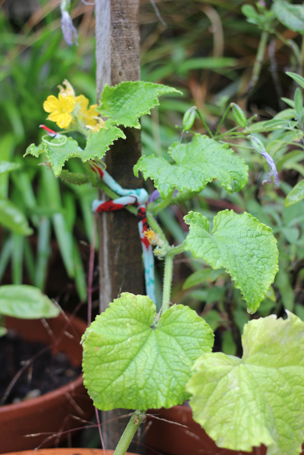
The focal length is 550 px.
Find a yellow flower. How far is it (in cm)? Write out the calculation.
Location: (87, 114)
Endpoints: (76, 96), (98, 130)
Size in the image = √((98 − 76)² + (130 − 96)²) = 40 px
True size ≈ 3.6 cm
Depth = focal length × true size ÷ size in the image = 550 × 3.6 ÷ 40 = 49.5 cm
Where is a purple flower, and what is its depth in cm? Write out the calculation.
Location: (267, 158)
Endpoints: (253, 136), (279, 186)
Size in the image = √((279 − 253)² + (186 − 136)²) = 56 px
True size ≈ 4.7 cm
Depth = focal length × true size ÷ size in the image = 550 × 4.7 ÷ 56 = 46.2 cm
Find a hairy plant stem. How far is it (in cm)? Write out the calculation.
Location: (169, 276)
Endpoints: (162, 312), (174, 247)
Size in the image = √((174 − 162)² + (312 − 247)²) = 66 px
True size ≈ 5.3 cm
Depth = focal length × true size ÷ size in the image = 550 × 5.3 ÷ 66 = 44.2 cm
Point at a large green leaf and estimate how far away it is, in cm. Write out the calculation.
Location: (142, 353)
Endpoints: (84, 381), (206, 323)
Size in the image = √((206 − 84)² + (381 − 323)²) = 135 px
True size ≈ 9.7 cm
Depth = focal length × true size ÷ size in the image = 550 × 9.7 ÷ 135 = 39.5 cm
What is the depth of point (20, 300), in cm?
65.9
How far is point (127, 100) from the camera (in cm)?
47.0
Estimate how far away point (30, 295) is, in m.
0.663
